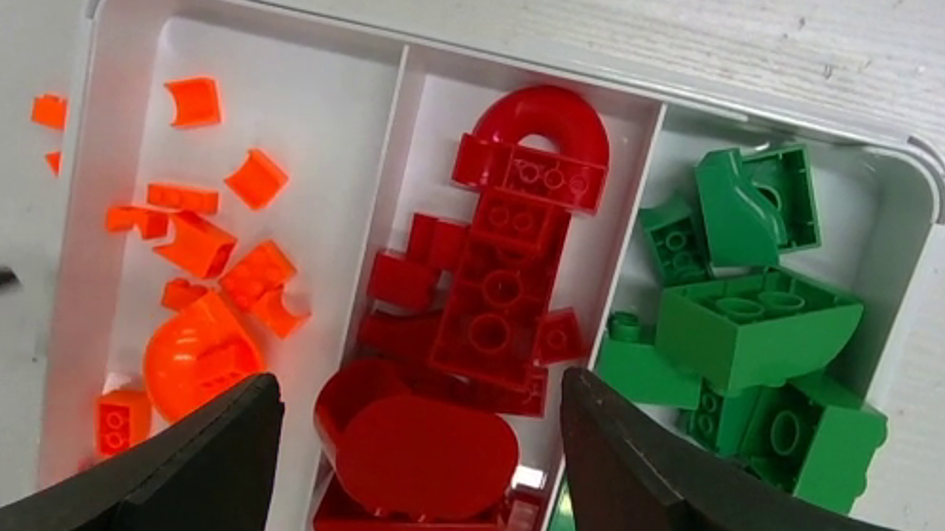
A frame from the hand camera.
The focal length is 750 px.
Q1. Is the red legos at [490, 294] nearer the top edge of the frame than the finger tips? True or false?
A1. true

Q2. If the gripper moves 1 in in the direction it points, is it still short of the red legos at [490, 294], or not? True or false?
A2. true

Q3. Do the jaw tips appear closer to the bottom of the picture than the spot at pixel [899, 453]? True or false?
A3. false

